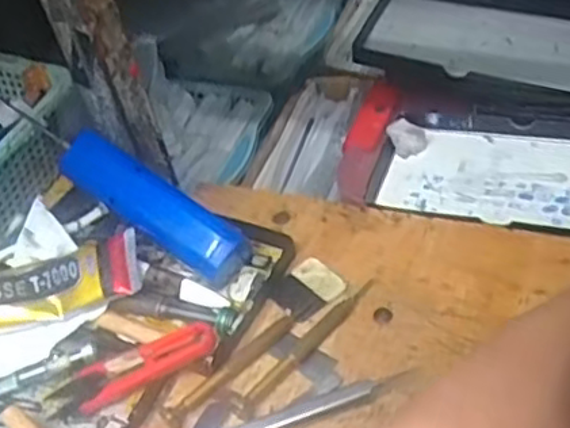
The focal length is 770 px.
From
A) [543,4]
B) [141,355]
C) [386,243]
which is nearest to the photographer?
[141,355]

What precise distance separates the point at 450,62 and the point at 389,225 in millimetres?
158

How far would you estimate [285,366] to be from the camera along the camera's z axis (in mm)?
424

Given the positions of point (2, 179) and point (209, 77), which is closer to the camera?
point (2, 179)

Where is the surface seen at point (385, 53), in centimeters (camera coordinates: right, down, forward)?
(7.4, -11.9, 57.3)

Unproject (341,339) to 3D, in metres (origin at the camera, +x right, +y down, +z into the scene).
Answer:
(0.032, 0.071, 0.436)

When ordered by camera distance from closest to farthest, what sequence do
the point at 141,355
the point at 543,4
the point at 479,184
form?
the point at 141,355
the point at 479,184
the point at 543,4

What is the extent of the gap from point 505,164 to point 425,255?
0.377 feet

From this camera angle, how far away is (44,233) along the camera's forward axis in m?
0.48

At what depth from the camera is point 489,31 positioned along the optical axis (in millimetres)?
600

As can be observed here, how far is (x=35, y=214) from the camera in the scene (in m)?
0.48

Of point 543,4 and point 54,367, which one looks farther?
point 543,4

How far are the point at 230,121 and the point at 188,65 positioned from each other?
0.11 m

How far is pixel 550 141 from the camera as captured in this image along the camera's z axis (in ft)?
1.79

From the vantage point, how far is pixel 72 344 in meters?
0.45

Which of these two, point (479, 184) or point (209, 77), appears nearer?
point (479, 184)

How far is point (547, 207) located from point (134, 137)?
0.27 metres

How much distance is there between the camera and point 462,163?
1.806 feet

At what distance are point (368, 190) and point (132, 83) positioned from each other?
0.19m

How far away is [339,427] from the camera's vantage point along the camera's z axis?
39.9 cm

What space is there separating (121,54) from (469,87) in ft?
0.82

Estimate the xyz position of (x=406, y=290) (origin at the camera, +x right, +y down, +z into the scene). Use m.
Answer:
(0.072, 0.045, 0.453)

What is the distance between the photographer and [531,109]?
54.6 centimetres
